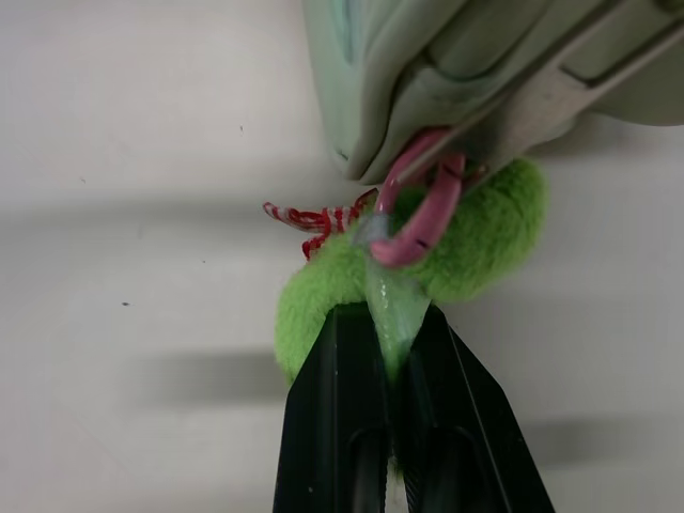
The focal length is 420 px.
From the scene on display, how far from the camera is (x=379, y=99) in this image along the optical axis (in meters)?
0.06

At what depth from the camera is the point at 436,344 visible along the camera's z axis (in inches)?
2.73

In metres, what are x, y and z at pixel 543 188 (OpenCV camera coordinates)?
(0.035, -0.012, 0.072)

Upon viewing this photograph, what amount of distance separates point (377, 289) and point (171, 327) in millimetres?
65

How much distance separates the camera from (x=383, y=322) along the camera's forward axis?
7.3cm

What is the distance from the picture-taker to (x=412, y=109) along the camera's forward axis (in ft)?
0.20

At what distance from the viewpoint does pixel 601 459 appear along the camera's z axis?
10.8 centimetres

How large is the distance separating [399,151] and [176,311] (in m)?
0.07

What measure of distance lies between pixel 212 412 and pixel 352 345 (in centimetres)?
6.2

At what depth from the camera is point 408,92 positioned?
6.1cm

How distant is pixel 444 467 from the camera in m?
0.06

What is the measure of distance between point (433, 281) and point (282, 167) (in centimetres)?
6.0

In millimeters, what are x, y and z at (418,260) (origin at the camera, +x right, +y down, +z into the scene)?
(13, 1, 70)

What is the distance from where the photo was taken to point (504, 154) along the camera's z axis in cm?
6.4

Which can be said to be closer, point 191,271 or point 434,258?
point 434,258

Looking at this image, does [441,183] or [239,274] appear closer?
[441,183]
